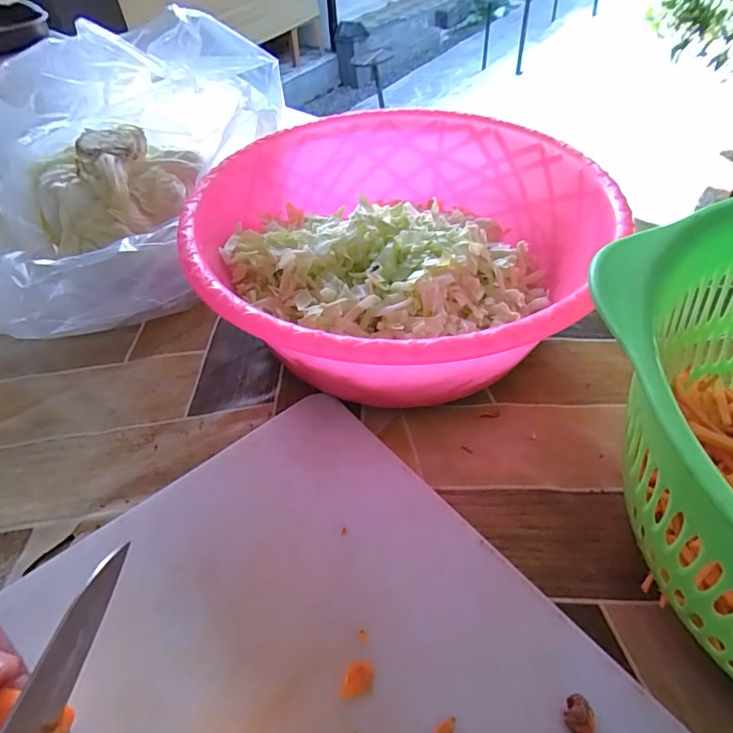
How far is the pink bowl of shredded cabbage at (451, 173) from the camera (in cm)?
30.9
